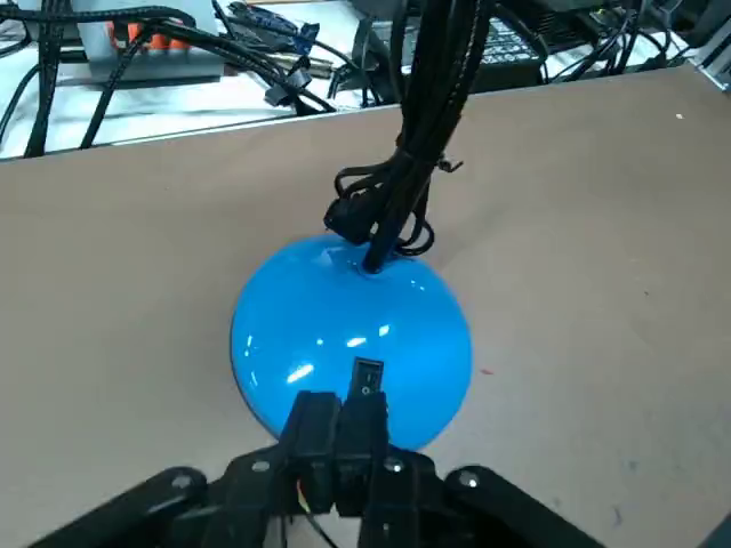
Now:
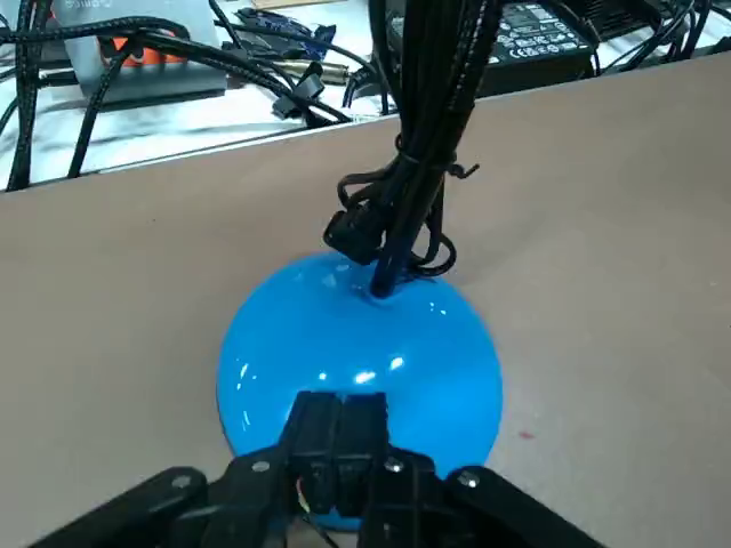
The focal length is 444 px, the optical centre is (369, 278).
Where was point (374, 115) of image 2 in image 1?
[355, 107]
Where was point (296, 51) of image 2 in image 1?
[284, 45]
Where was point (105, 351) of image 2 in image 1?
[131, 299]
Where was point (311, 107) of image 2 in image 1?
[301, 97]
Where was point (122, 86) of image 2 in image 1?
[128, 67]
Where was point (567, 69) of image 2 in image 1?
[521, 76]
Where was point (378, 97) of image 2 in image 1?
[359, 91]
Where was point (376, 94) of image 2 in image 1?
[357, 88]
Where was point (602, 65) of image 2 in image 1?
[550, 75]
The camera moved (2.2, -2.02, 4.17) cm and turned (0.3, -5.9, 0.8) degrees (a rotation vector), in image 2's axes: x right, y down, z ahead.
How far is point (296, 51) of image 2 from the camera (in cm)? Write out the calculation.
In image 1: (284, 45)
Lens distortion: small
Without the rotation = (284, 45) rotated by (-0.3, 5.9, -0.8) degrees = (328, 52)
Shift in x = 328 - 296 = 32 px
Pixels from centre = 328 - 369 = -41 px
Depth = (focal length · move right - pixels from centre · move ahead) / shift = (444 · 2.2 - (-41) · 4.17) / 32 = (976.8 - (-170.97)) / 32 = 1147.77 / 32 = 35.9 cm
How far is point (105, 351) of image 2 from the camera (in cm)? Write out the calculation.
In image 1: (131, 299)
Lens distortion: small
Without the rotation = (131, 299) rotated by (-0.3, 5.9, -0.8) degrees = (187, 303)
Shift in x = 187 - 105 = 82 px
Pixels from centre = 187 - 369 = -182 px
Depth = (focal length · move right - pixels from centre · move ahead) / shift = (444 · 2.2 - (-182) · 4.17) / 82 = (976.8 - (-758.94)) / 82 = 1735.74 / 82 = 21.2 cm
